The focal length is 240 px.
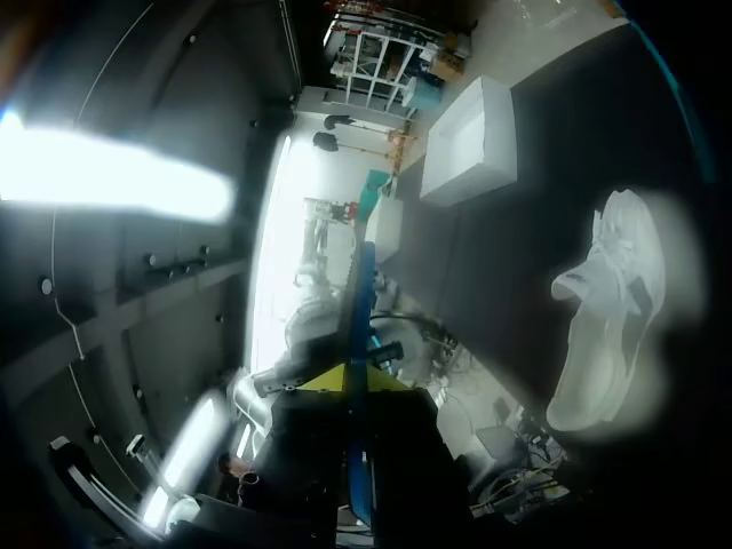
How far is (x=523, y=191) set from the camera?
1.306 ft

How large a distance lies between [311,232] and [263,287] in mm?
3270

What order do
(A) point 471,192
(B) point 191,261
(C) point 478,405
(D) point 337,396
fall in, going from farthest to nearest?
(B) point 191,261, (C) point 478,405, (A) point 471,192, (D) point 337,396

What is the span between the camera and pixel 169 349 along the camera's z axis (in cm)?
259.1

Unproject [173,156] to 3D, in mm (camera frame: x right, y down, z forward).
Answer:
(-2294, -1486, 2060)

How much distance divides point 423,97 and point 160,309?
463.0cm

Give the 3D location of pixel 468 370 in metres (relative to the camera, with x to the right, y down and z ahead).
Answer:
(0.805, 0.688, 1.545)

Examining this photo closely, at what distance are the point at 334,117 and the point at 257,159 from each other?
180.5 centimetres

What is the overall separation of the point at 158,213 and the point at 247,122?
102.96 inches

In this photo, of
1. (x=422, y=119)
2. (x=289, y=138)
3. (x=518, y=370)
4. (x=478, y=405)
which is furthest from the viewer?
(x=289, y=138)

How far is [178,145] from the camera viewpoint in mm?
2089

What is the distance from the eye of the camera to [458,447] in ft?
4.412

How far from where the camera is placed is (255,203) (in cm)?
441.2

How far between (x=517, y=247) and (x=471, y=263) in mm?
174

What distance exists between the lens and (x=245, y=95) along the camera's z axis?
120.05 inches

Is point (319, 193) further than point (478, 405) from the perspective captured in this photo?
Yes

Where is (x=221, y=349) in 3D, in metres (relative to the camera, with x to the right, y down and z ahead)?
(-2.892, 1.549, 4.350)

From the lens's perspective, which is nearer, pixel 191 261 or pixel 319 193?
pixel 191 261

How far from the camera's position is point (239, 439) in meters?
3.230

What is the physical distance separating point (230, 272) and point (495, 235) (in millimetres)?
4626

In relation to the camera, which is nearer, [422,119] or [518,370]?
[518,370]

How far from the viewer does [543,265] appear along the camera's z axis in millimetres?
332

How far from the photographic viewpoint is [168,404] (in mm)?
2394
